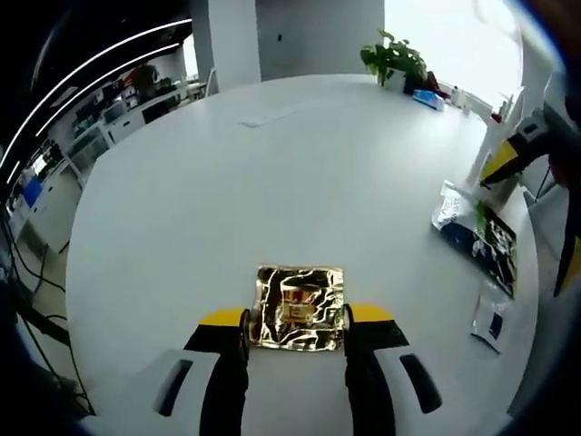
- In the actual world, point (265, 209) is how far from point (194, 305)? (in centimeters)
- I'd say 11.1 centimeters.
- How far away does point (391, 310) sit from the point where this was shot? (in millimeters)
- 115 millimeters from the camera.
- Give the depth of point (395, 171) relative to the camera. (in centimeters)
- That's 22.7 centimeters.
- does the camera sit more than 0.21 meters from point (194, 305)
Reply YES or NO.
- NO
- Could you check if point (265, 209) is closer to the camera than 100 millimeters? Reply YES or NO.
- NO
